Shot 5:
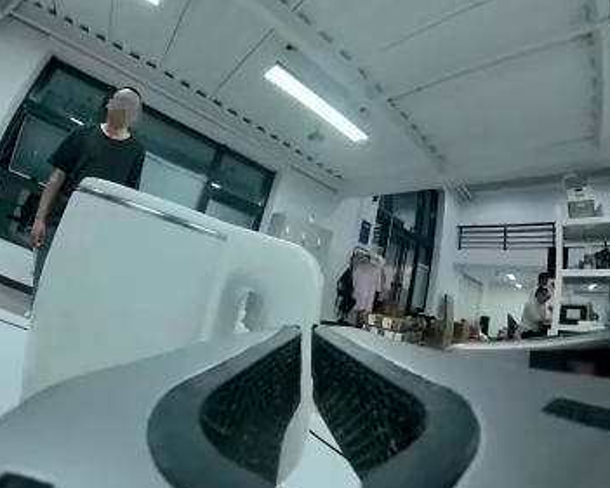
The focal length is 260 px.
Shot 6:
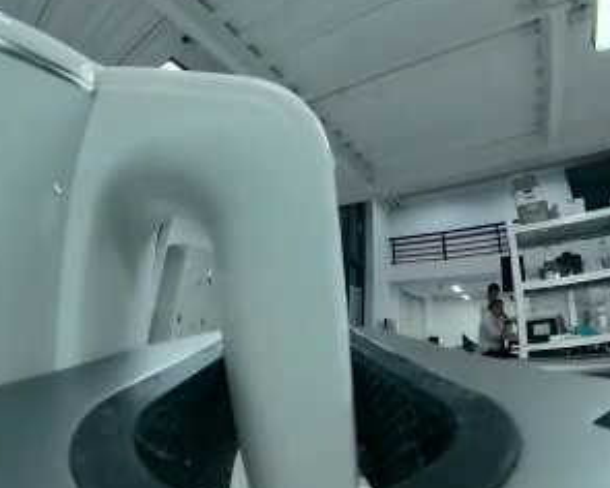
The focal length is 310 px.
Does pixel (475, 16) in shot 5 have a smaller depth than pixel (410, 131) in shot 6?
yes
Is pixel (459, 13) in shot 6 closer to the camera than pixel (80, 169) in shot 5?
no
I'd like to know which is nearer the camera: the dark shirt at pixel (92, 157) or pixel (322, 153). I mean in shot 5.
dark shirt at pixel (92, 157)
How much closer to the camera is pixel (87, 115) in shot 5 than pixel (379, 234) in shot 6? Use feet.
14.4
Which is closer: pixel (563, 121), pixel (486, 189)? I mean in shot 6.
pixel (563, 121)
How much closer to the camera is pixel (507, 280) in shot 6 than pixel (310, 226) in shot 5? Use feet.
3.1
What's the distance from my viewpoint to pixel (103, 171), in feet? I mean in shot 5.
4.0
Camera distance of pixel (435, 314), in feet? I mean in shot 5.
21.3
